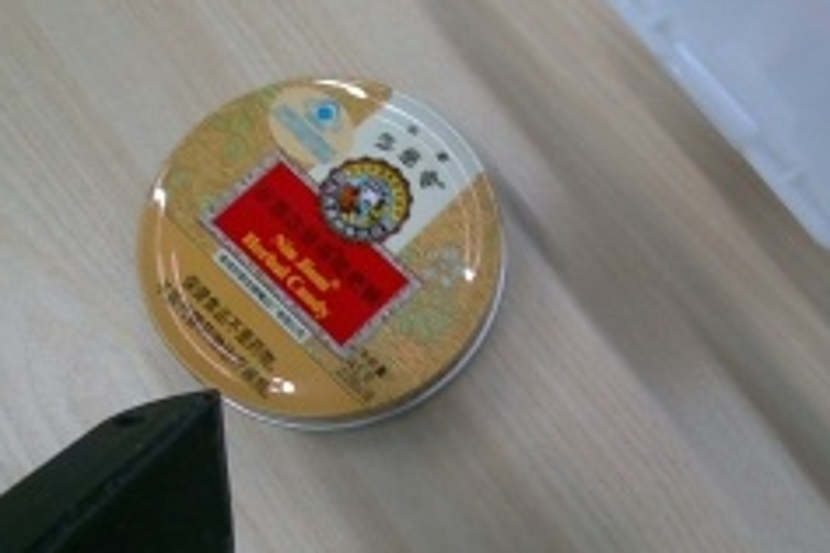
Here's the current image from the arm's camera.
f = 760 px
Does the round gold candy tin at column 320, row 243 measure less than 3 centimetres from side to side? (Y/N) N
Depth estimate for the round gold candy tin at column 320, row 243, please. About 14.6 centimetres
